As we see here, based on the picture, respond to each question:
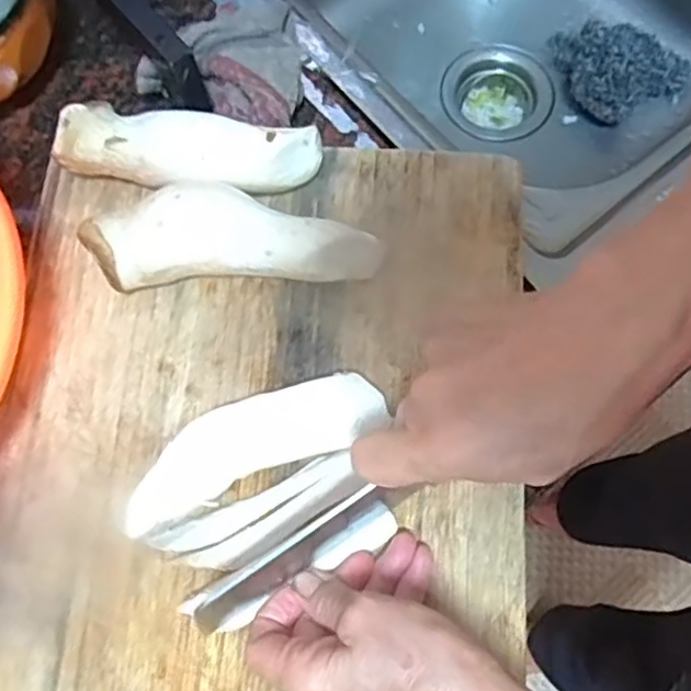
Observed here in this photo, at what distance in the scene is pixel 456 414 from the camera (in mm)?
258

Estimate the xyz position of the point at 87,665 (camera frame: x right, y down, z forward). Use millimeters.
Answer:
(-129, 160, 350)

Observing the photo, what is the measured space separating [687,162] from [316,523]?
323 millimetres

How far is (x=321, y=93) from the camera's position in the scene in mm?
465

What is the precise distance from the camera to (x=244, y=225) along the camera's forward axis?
0.368 m

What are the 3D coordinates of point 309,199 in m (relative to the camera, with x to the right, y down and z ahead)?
(-0.021, -0.088, 0.420)

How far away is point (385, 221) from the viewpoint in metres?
0.412

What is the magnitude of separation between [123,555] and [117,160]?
215 millimetres

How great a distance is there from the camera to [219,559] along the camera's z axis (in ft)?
1.164

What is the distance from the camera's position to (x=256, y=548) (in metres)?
0.357

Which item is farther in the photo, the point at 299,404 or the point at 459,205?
the point at 459,205

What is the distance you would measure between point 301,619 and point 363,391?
0.379 feet

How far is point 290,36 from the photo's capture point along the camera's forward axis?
0.471 m

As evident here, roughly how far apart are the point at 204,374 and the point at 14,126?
0.225 meters

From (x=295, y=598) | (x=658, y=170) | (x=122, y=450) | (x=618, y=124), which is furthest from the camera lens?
(x=618, y=124)

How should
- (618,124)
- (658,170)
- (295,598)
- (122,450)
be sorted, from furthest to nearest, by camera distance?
(618,124) > (658,170) > (122,450) > (295,598)

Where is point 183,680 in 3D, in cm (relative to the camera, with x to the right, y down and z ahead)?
(-8.0, 16.6, 34.7)

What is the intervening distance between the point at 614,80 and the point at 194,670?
609mm

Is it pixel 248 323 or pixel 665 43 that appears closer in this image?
pixel 248 323

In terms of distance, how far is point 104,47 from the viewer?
0.480m

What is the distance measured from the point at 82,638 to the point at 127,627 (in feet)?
0.076

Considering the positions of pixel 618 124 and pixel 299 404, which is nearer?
pixel 299 404

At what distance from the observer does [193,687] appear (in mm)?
346
